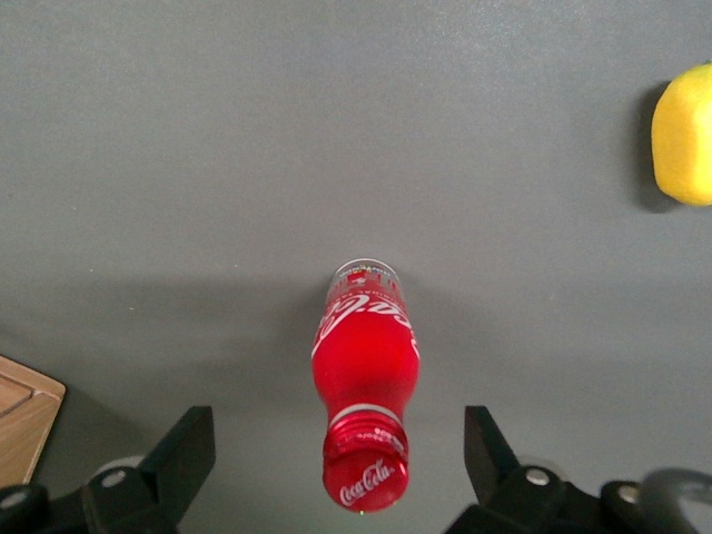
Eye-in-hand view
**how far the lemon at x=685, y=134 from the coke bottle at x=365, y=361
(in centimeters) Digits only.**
23.3

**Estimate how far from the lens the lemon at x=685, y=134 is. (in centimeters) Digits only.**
25.0

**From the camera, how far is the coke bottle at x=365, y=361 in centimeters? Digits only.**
18.3

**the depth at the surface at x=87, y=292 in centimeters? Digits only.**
31.3

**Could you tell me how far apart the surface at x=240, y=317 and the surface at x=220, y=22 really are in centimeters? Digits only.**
19.8

